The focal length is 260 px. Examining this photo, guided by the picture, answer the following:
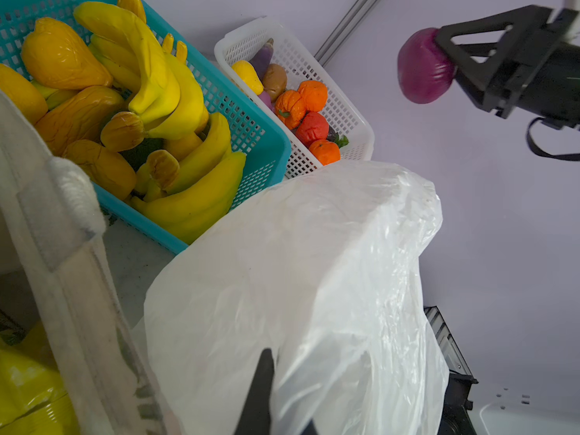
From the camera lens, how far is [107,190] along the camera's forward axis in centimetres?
27.1

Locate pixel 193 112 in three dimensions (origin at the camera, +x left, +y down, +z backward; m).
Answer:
(0.118, -0.120, -0.316)

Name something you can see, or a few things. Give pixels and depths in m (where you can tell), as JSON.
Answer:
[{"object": "white plastic bag", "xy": [315, 287]}, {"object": "cream canvas tote", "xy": [65, 268], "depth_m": 0.111}, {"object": "round purple toy vegetable", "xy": [422, 71], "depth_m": 0.305}]

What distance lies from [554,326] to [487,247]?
186mm

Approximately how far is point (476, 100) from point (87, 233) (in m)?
0.388

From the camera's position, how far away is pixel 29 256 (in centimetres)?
12.5

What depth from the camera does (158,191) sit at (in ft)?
1.015

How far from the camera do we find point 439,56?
11.72 inches

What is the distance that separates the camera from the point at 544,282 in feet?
1.869

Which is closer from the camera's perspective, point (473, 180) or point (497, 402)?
point (497, 402)

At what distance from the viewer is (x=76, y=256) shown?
0.108 metres

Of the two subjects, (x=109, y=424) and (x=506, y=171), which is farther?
(x=506, y=171)

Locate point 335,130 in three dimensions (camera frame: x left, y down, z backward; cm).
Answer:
(-11.4, -20.8, -67.3)

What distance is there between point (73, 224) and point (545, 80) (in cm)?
38.1

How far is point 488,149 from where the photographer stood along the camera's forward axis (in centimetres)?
57.8

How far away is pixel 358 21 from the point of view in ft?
2.231

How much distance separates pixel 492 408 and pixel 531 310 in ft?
1.106

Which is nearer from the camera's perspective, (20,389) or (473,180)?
(20,389)
